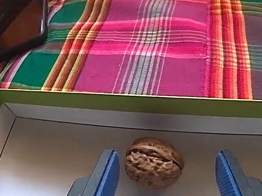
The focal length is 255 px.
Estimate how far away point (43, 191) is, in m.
0.137
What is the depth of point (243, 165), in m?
0.136
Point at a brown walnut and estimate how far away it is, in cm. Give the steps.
Position in the image: (153, 163)
Opposite edges: (125, 154), (182, 171)
Size in the image = √((182 - 125)² + (171 - 154)²) = 59 px
Physical size ≈ 3.0 cm
Depth = focal length · physical size / size in the image = 255 · 3.0 / 59 = 13.0 cm
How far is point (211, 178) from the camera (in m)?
0.134
